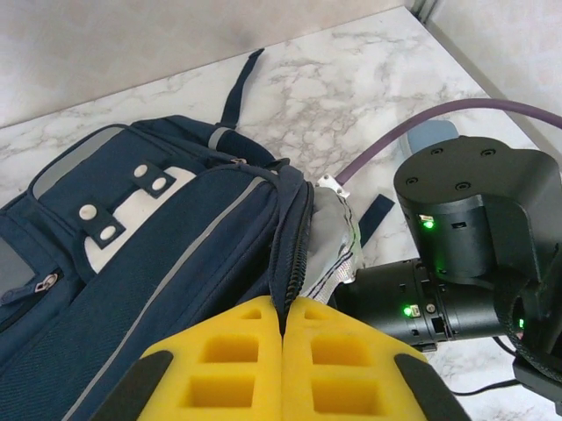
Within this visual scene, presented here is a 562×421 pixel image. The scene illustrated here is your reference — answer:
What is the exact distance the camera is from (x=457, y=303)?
0.200 metres

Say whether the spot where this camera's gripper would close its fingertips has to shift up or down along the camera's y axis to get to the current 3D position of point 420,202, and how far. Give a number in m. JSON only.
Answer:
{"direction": "up", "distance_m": 0.033}

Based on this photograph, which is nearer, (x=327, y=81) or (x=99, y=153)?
(x=99, y=153)

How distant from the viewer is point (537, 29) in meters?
0.498

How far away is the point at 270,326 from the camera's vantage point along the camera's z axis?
7.3cm

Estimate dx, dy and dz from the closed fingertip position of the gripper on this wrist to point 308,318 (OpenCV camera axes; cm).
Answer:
(0.6, -0.4, -1.6)

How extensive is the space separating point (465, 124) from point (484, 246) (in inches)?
17.09

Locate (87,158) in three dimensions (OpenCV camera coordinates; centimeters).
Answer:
(-20.3, -5.3, 36.0)

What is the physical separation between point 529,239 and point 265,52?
1.613 feet

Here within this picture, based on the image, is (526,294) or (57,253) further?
(57,253)

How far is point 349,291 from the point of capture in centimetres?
23.1

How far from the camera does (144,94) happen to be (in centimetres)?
48.2

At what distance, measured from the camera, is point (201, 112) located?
0.479 m

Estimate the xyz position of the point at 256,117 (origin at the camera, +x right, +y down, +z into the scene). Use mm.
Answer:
(-33, -130, 487)

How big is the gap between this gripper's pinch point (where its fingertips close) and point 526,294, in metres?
0.131

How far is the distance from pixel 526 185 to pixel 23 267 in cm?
38.6

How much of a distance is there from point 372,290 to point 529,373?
0.089 meters

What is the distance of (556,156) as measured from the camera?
0.521 m

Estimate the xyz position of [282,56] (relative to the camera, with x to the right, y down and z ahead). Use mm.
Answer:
(4, -241, 542)

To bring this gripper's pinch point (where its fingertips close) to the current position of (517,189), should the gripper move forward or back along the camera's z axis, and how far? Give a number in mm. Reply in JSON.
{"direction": "forward", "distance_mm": 47}

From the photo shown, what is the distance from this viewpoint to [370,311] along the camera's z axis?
220mm

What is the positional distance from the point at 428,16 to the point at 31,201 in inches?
27.60

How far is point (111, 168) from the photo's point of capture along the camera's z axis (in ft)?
1.148

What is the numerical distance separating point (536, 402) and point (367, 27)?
1.917 feet

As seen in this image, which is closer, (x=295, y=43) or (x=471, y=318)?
(x=471, y=318)

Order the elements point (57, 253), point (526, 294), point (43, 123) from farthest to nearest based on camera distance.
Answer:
point (43, 123), point (57, 253), point (526, 294)

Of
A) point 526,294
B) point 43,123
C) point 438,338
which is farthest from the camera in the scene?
point 43,123
